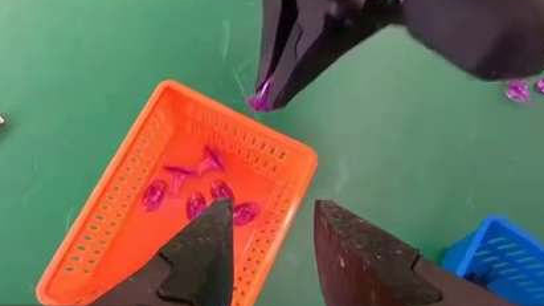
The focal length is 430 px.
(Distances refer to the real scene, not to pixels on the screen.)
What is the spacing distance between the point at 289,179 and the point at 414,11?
0.171 meters

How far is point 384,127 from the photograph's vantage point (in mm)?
345

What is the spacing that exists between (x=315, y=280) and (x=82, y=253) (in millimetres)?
159

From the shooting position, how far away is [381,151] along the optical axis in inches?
13.39

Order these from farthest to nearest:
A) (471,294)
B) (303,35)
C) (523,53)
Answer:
(303,35) → (523,53) → (471,294)

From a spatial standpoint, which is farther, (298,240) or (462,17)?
(298,240)

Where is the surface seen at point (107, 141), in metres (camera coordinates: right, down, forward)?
(-0.124, -0.009, 0.313)

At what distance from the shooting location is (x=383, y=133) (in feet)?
1.129

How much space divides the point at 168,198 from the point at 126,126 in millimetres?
65

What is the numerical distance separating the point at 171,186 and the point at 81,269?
8.2 cm

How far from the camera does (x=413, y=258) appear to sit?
0.076 m

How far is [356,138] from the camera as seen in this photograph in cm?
34.0

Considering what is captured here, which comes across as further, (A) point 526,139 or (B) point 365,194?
(A) point 526,139

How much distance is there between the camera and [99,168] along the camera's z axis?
1.009 ft

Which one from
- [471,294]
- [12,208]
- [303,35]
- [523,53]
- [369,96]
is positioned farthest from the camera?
[369,96]

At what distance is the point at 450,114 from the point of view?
0.356m

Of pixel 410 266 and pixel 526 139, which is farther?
pixel 526 139

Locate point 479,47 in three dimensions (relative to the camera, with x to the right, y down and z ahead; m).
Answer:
(0.061, -0.031, 0.131)

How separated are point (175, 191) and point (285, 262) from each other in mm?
94

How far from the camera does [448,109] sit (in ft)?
1.171

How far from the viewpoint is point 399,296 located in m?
0.065

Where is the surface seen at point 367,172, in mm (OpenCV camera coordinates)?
(72, 15, 334)

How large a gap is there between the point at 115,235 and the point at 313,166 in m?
0.145
